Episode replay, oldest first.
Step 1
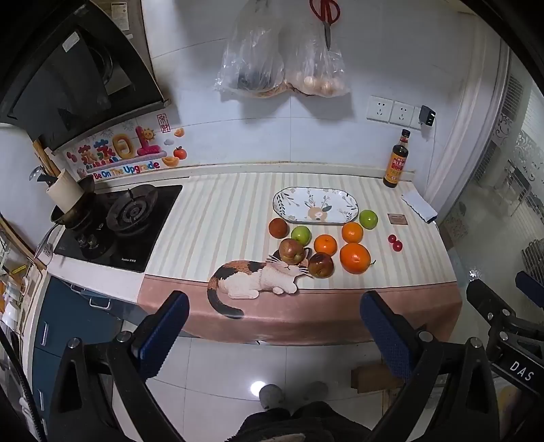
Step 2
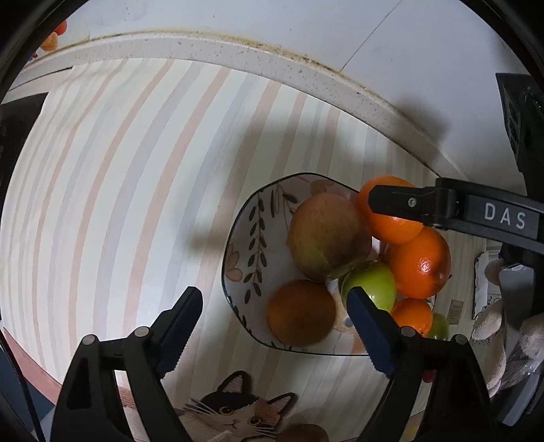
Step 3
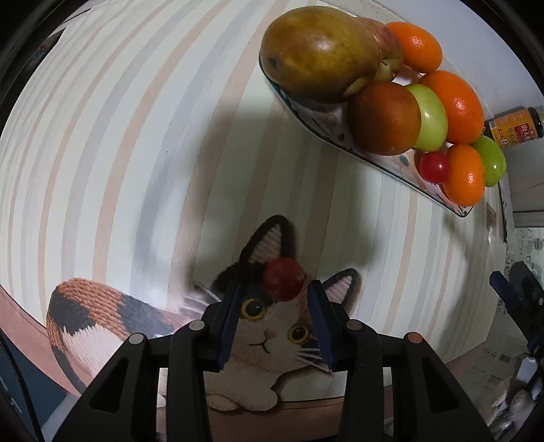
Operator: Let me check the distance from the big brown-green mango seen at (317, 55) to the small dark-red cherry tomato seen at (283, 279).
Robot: about 12.4 cm
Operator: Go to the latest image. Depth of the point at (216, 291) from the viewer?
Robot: about 12.2 cm
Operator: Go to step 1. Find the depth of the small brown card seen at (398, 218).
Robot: about 61.7 cm
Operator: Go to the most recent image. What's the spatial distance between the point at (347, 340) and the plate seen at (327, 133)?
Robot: about 11.4 cm
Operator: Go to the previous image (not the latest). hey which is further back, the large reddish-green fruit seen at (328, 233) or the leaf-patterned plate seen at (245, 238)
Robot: the leaf-patterned plate
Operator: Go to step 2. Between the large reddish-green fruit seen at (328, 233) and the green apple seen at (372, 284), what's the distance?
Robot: about 6.6 cm
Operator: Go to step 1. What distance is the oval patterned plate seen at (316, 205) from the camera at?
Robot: about 65.7 cm
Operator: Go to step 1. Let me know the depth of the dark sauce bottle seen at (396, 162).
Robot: about 62.4 cm
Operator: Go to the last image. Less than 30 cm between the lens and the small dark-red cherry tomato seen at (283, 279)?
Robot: yes
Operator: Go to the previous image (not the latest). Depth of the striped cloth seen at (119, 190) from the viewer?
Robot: about 15.5 cm
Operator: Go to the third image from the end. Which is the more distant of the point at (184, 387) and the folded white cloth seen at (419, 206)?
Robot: the point at (184, 387)
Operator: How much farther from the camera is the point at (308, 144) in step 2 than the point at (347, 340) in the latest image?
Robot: 13.5 cm
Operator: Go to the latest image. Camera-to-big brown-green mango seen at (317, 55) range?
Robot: about 6.5 cm
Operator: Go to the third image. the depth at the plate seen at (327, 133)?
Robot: about 11.6 cm
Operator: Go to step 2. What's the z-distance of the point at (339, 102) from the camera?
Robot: about 21.1 cm
